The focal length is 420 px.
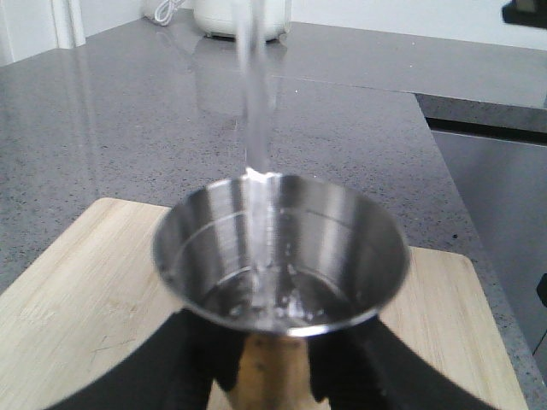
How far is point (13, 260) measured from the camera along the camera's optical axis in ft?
0.934

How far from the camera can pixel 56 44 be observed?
750 millimetres

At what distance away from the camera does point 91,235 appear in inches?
11.27

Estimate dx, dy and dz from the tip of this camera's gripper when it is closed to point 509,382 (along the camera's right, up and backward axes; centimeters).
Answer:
(11.8, -6.4, -9.5)

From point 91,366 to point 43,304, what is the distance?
0.053 meters

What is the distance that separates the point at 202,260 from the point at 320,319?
0.109 ft

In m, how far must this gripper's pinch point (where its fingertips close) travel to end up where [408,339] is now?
0.144

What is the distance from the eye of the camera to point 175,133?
1.582 ft

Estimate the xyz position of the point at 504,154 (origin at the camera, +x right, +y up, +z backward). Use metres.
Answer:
(0.392, 0.057, -0.722)

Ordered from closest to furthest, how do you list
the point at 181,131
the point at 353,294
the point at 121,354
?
the point at 353,294
the point at 121,354
the point at 181,131

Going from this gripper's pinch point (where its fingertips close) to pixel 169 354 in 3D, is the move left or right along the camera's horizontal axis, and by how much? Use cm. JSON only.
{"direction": "left", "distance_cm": 1.8}

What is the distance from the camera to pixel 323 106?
0.611 m

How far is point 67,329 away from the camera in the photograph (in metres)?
0.220

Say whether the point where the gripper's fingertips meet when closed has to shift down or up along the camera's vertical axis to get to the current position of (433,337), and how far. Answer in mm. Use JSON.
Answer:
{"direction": "down", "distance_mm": 49}

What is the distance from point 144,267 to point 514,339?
23.2 cm

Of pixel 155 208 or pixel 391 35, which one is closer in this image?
pixel 155 208

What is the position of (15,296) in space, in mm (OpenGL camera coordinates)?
(-143, -60, -235)

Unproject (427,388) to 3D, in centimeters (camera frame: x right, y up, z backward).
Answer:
(2.4, -3.2, -6.8)

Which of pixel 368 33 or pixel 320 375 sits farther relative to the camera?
pixel 368 33

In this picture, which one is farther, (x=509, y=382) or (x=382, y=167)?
(x=382, y=167)

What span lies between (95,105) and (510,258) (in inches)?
30.33

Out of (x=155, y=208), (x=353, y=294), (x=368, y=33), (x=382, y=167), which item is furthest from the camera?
(x=368, y=33)

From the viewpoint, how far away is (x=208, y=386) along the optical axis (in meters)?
0.103

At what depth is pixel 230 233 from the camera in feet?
0.323

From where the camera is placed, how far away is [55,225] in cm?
32.0

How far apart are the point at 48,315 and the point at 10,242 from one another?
0.103m

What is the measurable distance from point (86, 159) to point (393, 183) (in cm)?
30.3
